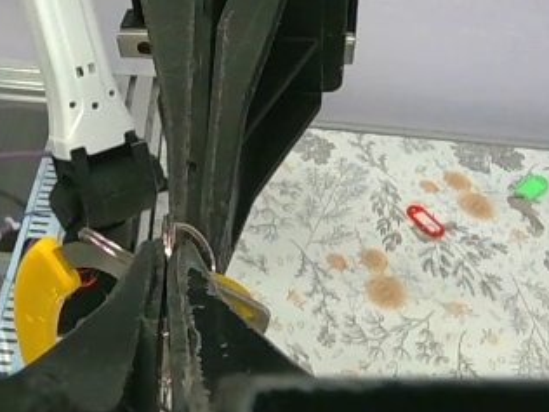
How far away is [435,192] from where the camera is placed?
80.5cm

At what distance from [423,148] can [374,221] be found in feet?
0.501

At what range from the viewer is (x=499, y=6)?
0.828 meters

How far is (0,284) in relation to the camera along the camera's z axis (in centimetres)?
61.7

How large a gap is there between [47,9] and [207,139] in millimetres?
378

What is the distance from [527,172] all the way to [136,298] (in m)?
0.819

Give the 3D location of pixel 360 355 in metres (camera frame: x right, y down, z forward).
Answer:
(0.075, 0.133, 0.634)

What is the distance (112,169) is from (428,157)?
0.439 metres

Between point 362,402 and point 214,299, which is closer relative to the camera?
point 362,402

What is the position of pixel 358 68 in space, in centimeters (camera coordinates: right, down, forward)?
(10.5, -17.6, 88.4)

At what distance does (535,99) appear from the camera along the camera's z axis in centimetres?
93.1

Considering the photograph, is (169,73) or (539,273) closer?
(169,73)

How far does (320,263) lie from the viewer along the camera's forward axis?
0.701 metres

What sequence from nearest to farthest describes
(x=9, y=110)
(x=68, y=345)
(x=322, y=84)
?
(x=68, y=345) < (x=322, y=84) < (x=9, y=110)

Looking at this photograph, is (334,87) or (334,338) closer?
(334,87)

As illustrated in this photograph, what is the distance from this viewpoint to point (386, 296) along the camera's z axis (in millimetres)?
687

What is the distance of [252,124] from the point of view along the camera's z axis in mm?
188

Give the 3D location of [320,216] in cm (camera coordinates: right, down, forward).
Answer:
(4.7, 1.1, 74.7)

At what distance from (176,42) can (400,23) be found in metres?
0.715

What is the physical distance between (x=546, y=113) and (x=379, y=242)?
14.27 inches

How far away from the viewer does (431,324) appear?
673mm

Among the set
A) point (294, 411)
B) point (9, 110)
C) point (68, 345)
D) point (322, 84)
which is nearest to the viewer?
point (294, 411)

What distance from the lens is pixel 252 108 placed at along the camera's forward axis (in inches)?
7.47
